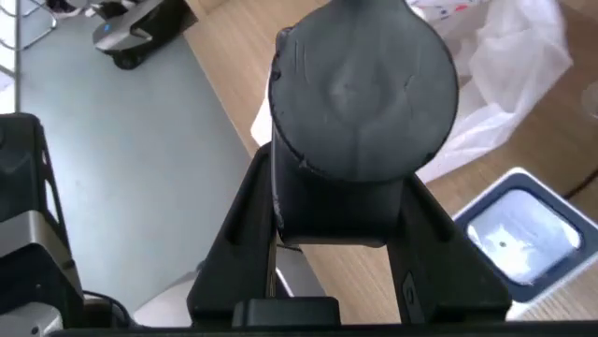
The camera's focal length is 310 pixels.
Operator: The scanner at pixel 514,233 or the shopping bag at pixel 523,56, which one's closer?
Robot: The scanner
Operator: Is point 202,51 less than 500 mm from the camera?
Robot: No
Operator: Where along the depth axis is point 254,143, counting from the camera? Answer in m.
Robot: 0.468 m
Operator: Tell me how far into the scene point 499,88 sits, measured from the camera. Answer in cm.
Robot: 32.6 cm
